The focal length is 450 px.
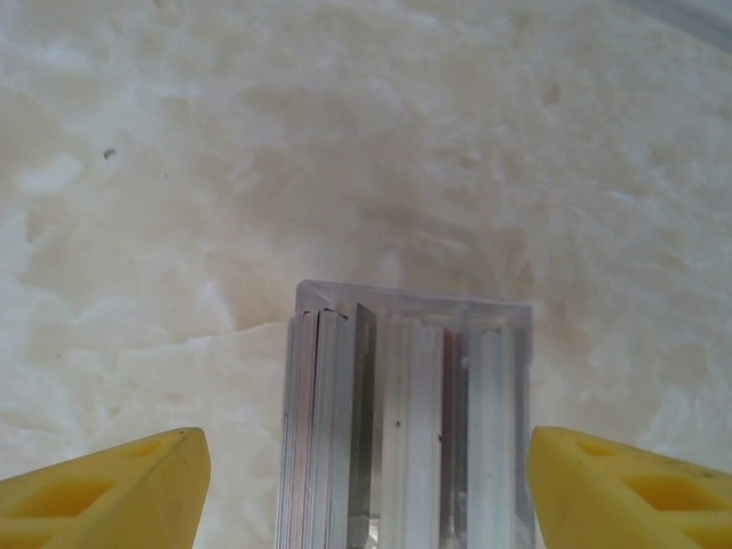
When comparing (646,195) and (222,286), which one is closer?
(222,286)

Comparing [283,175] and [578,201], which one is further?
[578,201]

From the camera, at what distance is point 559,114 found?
0.263 m

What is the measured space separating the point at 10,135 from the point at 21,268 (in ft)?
0.193

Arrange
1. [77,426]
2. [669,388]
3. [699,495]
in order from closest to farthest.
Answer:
[699,495], [77,426], [669,388]

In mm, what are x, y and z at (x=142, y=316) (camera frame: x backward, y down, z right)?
(-195, 16, -98)

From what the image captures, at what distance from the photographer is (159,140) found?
0.208 metres

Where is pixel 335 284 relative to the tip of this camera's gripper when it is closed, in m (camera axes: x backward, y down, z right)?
(-0.124, -0.033, -0.015)

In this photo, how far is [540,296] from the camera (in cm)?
24.3

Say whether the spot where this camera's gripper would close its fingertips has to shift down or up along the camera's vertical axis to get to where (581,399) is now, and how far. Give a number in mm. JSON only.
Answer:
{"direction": "down", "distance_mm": 29}

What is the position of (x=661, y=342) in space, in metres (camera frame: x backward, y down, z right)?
(-0.257, 0.036, 0.170)

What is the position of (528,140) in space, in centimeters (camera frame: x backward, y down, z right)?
(-25.5, -7.9, 9.3)

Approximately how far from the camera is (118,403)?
0.618 feet

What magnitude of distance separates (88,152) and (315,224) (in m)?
0.106

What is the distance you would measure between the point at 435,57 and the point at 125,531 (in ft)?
0.835

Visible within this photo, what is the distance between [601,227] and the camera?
10.17 inches

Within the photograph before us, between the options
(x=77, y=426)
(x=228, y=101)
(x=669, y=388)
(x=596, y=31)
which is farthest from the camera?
(x=596, y=31)

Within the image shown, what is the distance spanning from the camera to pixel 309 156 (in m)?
0.224

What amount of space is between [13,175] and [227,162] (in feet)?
0.292

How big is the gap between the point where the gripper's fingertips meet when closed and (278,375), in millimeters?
119

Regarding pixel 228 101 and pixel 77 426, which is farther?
pixel 228 101

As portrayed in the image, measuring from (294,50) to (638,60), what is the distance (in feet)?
0.717

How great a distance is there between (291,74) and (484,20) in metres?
0.122

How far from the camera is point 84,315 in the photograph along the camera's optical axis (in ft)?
0.623

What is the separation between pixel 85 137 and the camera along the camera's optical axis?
7.89 inches

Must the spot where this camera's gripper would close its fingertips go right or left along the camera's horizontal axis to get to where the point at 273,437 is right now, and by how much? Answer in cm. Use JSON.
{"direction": "left", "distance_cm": 4.2}

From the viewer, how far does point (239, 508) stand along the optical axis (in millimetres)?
193
